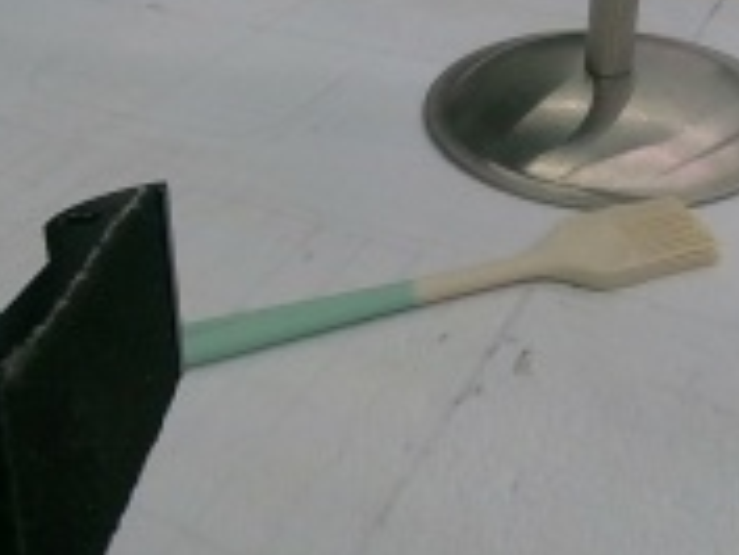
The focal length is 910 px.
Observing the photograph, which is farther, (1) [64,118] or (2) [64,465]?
(1) [64,118]

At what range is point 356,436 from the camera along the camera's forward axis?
0.237m

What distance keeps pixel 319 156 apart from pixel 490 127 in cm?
6.7

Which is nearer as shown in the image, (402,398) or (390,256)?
(402,398)

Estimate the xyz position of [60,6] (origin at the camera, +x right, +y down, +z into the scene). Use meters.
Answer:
(-0.172, -0.151, 0.498)

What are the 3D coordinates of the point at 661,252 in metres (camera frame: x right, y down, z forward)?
(0.091, -0.008, 0.281)

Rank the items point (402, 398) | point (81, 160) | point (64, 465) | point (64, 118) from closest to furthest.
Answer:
1. point (64, 465)
2. point (402, 398)
3. point (81, 160)
4. point (64, 118)

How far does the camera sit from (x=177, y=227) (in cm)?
31.8

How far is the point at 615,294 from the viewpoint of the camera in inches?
10.78

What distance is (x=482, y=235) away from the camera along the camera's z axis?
11.84 inches

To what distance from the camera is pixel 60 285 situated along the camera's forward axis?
0.256 ft

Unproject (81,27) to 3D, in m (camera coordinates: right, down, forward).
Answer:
(-0.151, -0.132, 0.470)

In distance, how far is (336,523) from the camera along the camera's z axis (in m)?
0.218

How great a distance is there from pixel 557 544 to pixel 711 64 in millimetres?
241

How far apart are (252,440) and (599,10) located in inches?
8.06

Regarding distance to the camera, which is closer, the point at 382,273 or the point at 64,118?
the point at 382,273

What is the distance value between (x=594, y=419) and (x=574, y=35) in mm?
221

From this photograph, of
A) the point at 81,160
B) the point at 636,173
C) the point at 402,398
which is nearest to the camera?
the point at 402,398

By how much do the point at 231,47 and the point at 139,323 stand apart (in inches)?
14.40

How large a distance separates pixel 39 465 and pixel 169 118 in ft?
1.070

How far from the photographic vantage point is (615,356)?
252mm

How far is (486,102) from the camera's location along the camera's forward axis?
0.363 m

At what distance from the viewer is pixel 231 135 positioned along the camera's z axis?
0.367 meters
